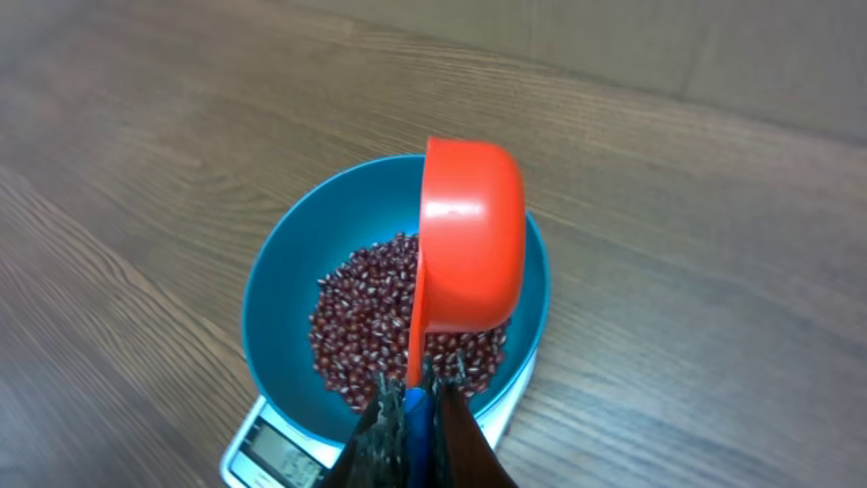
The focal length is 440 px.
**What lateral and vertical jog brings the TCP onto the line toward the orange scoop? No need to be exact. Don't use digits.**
One centimetre right and three centimetres up.

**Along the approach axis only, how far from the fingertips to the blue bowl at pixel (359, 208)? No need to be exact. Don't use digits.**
Twenty-one centimetres.

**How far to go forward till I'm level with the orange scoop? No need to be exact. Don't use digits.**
Two centimetres.

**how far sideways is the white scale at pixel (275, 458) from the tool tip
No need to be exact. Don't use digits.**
Ten centimetres left.

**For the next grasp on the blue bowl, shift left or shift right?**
Left.

